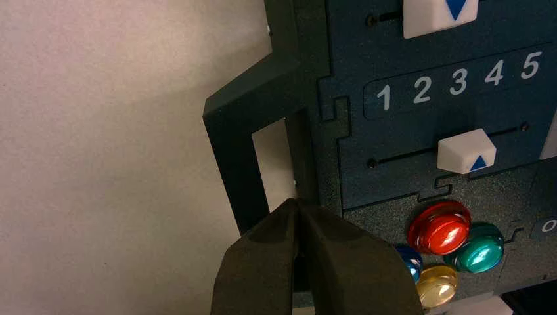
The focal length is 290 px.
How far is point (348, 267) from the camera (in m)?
0.07
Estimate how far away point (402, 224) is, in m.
0.14
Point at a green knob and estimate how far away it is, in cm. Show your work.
Position in the image: (478, 256)
Edge pixels: (460, 271), (498, 230)
Size in pixels = √((498 − 460)² + (271 − 230)²) = 56 px
Real size ≈ 3.0 cm
Distance from the camera = focal length × real size ÷ size in pixels = 290 × 3.0 ÷ 56 = 15.5 cm
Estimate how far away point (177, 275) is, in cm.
25.6
